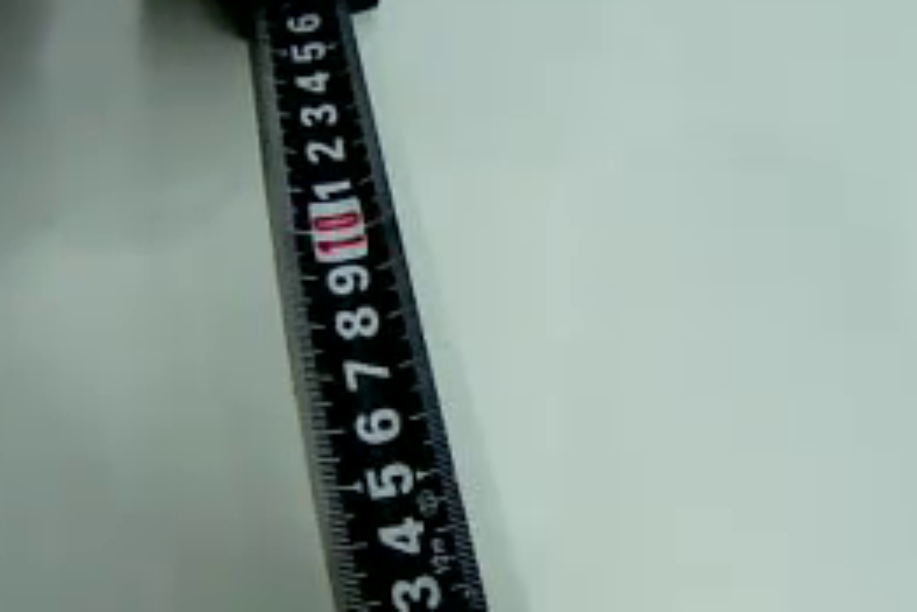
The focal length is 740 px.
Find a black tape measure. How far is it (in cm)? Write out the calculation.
Pixel: (386, 480)
Endpoints: (302, 399), (428, 369)
Apparent size = sqrt((428 - 302)**2 + (399 - 369)**2) = 130 px
True size ~ 2.3 cm
Distance from the camera = focal length * true size / apparent size = 740 * 2.3 / 130 = 13.1 cm
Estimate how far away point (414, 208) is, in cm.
15.5
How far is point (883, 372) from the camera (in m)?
0.141
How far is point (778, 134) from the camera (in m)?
0.159
